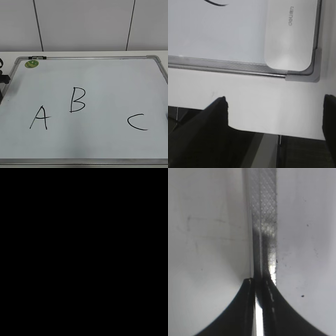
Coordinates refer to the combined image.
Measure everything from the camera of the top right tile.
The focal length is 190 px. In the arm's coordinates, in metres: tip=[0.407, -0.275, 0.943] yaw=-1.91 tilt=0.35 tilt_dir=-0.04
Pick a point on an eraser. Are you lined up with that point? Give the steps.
Eraser: at (290, 27)
Where the gripper would land: (283, 77)
Gap right in the picture ≈ 0.010 m
Gap up in the picture ≈ 0.067 m
Picture right, in the arm's axes = (cos(yaw), sin(yaw)) = (cos(-1.91), sin(-1.91)) = (-0.333, -0.943)
Picture up, in the arm's axes = (-sin(yaw), cos(yaw)) = (0.943, -0.333)
Move = gap right × picture right + gap up × picture up = 0.010 × (-0.333, -0.943) + 0.067 × (0.943, -0.333) = (0.060, -0.032) m
Target = tip + move = (0.407, -0.275) + (0.060, -0.032) = (0.467, -0.307) m
Length of the move = √(0.060² + (-0.032)²) = 0.068 m
Lined up (within 0.02 m)? 0.068 ≥ 0.02, so no
